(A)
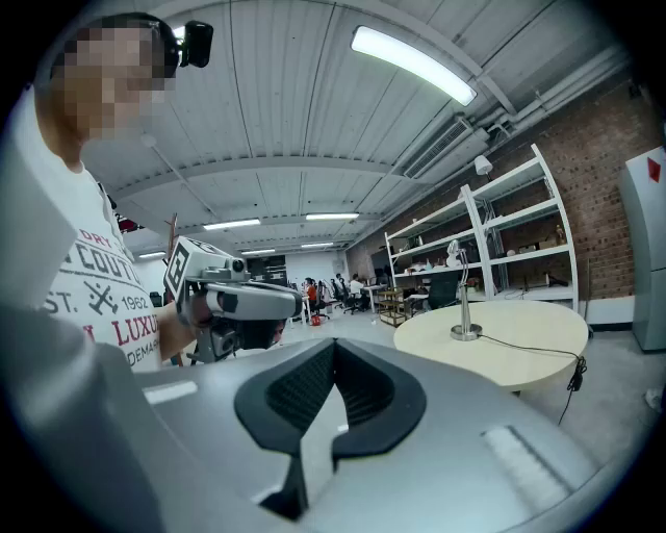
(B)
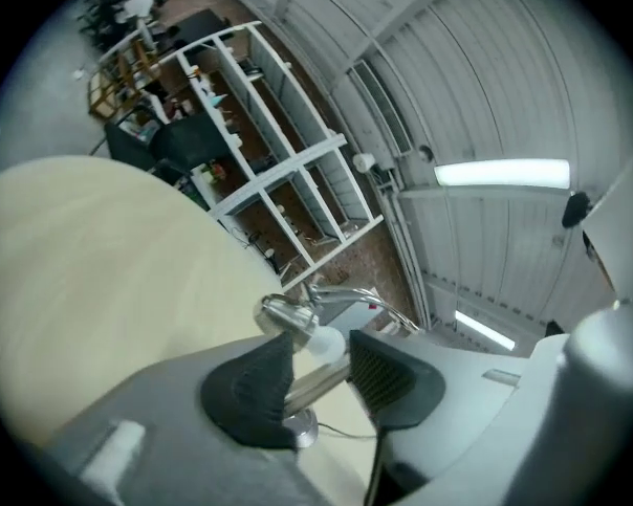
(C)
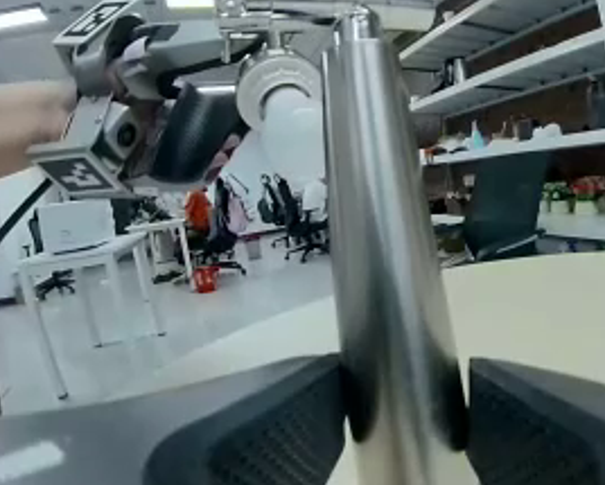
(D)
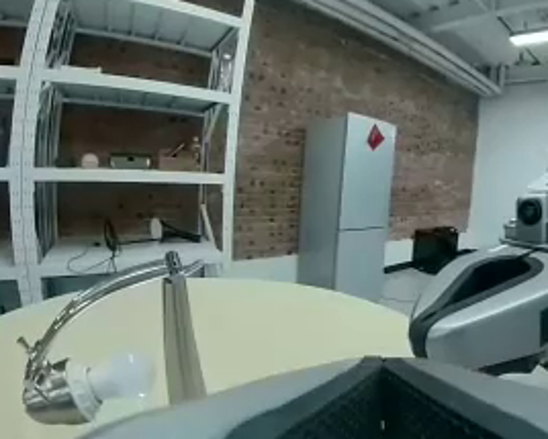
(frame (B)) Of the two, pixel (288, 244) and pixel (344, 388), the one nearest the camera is pixel (344, 388).
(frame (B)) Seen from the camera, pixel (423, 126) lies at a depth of 1.17 meters.
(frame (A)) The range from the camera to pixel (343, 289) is 4.87 meters.
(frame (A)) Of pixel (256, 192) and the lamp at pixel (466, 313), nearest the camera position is the lamp at pixel (466, 313).
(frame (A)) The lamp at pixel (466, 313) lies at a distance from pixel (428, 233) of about 2.70 meters.
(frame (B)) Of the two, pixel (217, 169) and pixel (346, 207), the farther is pixel (346, 207).
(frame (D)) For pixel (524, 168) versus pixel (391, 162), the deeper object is pixel (524, 168).
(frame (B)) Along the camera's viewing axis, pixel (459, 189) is 1.19 meters out.
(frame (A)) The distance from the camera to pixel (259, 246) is 4.62 meters.
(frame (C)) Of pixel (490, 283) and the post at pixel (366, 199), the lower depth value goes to the post at pixel (366, 199).
